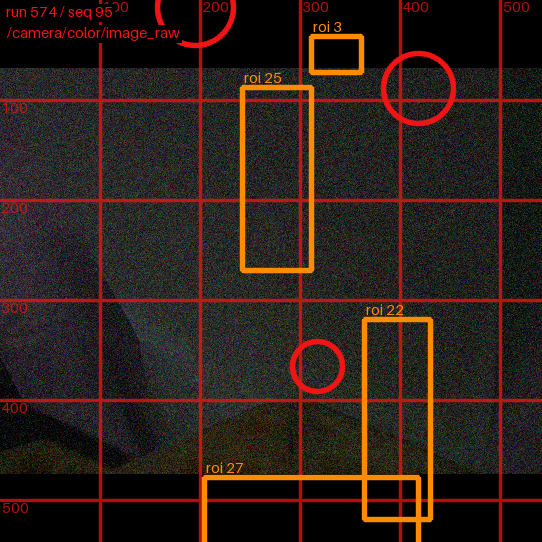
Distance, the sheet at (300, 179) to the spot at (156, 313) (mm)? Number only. 74
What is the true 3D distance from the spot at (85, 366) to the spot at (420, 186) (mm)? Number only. 197
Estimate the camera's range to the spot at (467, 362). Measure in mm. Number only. 61
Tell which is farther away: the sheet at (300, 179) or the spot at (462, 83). sheet at (300, 179)
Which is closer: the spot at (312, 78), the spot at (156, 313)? spot at (312, 78)
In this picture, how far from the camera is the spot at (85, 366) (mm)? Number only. 219
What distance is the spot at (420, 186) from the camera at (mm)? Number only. 58
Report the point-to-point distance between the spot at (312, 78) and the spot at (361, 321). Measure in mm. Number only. 35
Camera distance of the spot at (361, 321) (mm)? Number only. 73
